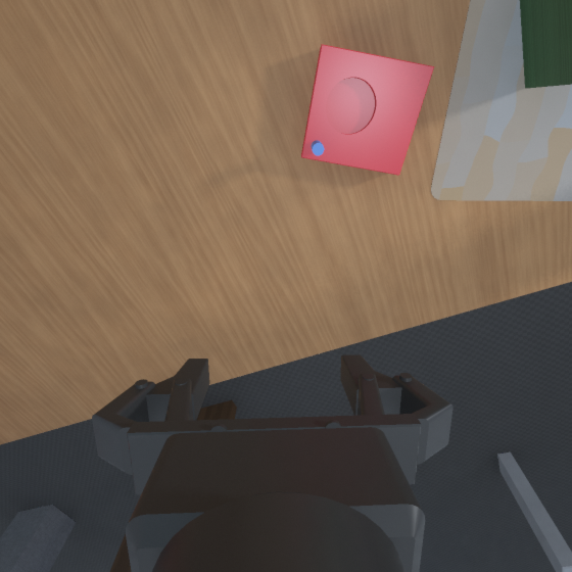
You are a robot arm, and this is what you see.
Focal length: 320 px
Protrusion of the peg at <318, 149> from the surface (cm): 2.1
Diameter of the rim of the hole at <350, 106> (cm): 3.3
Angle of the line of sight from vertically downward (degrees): 29
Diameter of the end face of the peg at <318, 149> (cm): 0.8
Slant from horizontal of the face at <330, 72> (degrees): 0
